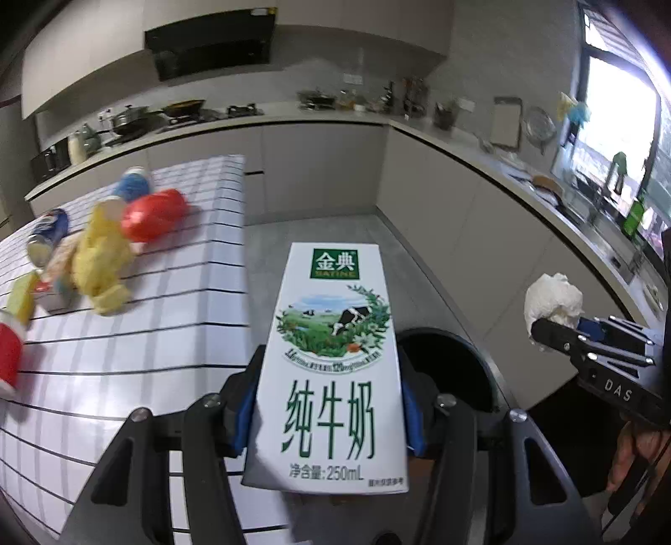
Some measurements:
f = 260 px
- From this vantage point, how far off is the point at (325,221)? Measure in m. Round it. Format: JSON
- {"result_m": 1.8}
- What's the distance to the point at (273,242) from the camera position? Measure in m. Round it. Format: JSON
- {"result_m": 1.6}
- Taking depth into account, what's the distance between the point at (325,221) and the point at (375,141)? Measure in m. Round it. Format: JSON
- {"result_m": 0.7}
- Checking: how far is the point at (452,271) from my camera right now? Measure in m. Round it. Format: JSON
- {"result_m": 1.2}
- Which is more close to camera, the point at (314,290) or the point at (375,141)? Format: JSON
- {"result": "point at (314,290)"}
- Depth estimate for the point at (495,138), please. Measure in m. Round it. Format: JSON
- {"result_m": 1.1}
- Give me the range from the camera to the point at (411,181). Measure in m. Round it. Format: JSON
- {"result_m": 1.3}
